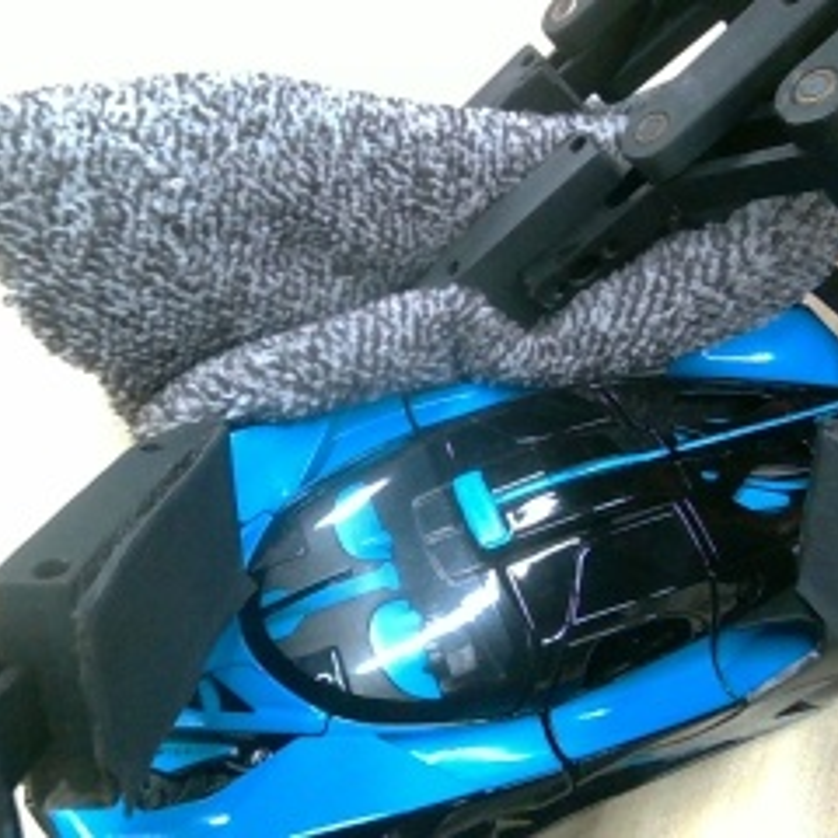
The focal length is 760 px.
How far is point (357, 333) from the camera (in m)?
0.113
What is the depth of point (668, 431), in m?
0.107
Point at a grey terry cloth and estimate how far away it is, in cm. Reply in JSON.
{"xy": [204, 218], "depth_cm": 10.6}
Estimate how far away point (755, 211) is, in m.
0.110
